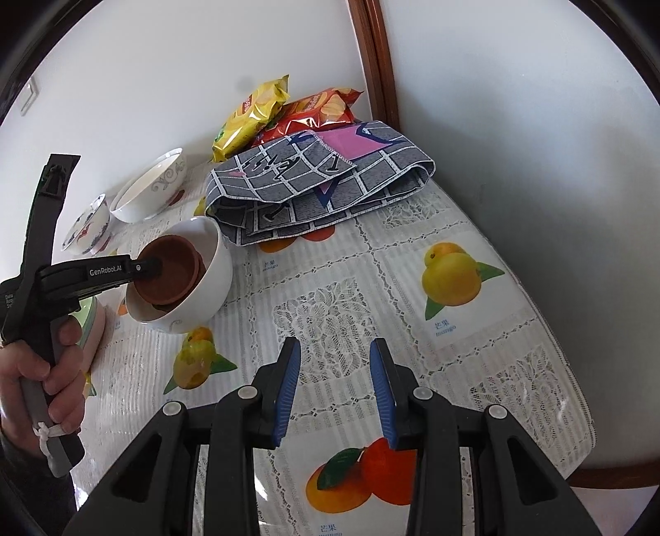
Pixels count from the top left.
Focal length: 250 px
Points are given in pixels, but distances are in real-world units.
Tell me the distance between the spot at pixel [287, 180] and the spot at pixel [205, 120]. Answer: 14.5 inches
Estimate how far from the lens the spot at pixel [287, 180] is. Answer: 11.0 inches
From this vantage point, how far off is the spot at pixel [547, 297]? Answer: 10.8 inches
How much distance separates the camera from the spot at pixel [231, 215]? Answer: 10.6 inches
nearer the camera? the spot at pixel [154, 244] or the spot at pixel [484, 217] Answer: The spot at pixel [154, 244]
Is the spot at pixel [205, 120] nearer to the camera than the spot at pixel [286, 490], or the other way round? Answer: The spot at pixel [286, 490]
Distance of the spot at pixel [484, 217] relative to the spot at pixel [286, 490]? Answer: 18.0 inches
